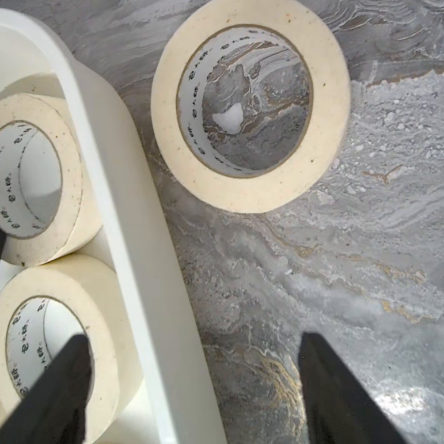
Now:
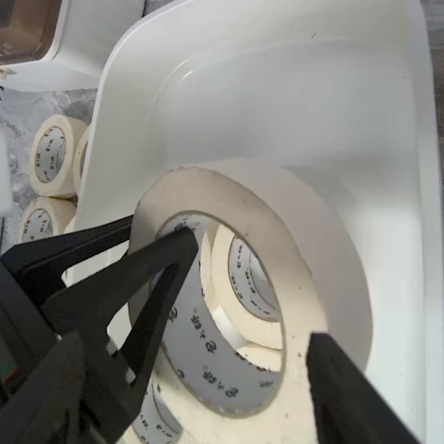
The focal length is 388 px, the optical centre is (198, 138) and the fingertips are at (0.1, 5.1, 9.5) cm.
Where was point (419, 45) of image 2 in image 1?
[79, 115]
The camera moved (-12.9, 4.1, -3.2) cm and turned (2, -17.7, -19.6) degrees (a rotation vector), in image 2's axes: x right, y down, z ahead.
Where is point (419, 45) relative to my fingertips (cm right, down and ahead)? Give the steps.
Same point in image 1: (79, 115)
Lens distortion: small
Corrected for the turn = (79, 115) rotated by (-2, 17.7, 19.6) degrees = (212, 112)
Shift in x = 212 - 419 = -207 px
Pixels from centre = 212 - 198 = 14 px
Depth = (focal length * move right - pixels from centre * move ahead) / shift = (388 * (-12.9) - 14 * (-3.2)) / (-207) = (-5005.2 - (-44.8)) / (-207) = -4960.4 / (-207) = 24.0 cm
Right of the camera ~ 13.7 cm
Down from the camera ~ -5.3 cm
Offset = (right, down, depth) - fingertips = (13.7, -5.3, 24.0) - (0.1, 5.1, 9.5) = (13.6, -10.4, 14.5) cm
Between the fingers? no
